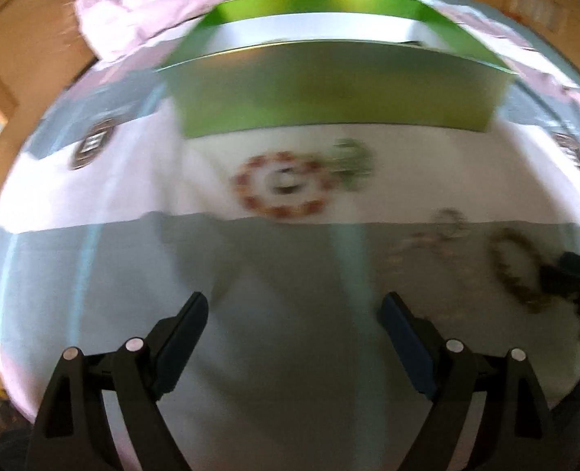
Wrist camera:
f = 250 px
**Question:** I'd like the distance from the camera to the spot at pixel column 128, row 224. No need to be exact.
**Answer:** Roughly 6 inches.

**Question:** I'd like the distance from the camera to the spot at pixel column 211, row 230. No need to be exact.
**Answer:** Roughly 6 inches.

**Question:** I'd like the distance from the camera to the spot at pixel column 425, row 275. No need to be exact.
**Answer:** Roughly 5 inches.

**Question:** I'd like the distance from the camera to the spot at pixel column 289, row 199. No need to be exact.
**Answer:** Roughly 6 inches.

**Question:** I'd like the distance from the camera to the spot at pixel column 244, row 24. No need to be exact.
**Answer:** Roughly 9 inches.

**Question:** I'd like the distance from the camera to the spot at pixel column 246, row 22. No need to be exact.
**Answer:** Roughly 9 inches.

